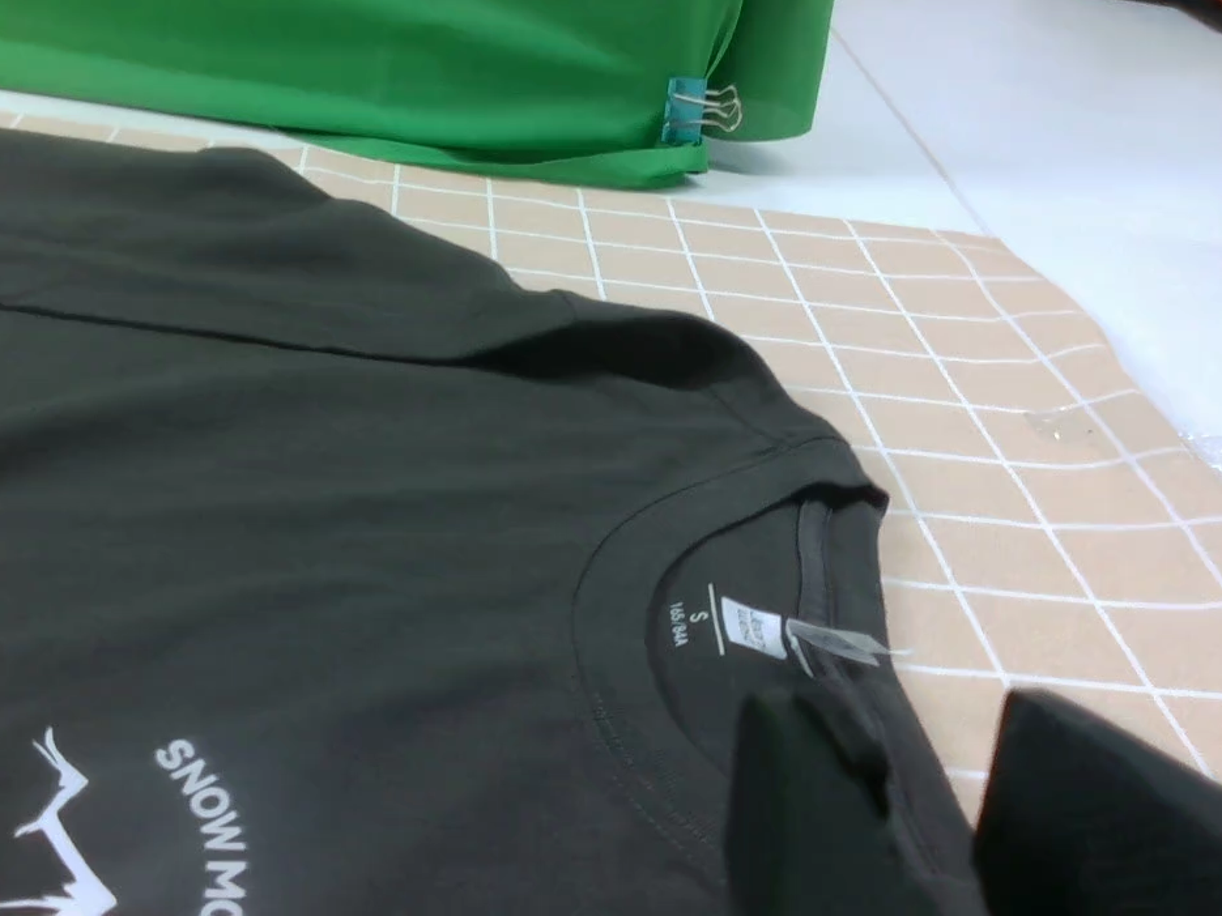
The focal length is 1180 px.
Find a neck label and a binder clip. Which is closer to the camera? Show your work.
Neck label: pixel (752, 625), depth ≈ 35.9 cm
Binder clip: pixel (698, 106), depth ≈ 61.5 cm
Comparison: 35.9 < 61.5
Closer to the camera: neck label
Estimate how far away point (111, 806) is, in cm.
27.9
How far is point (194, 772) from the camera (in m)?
0.290
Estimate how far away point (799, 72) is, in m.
0.637
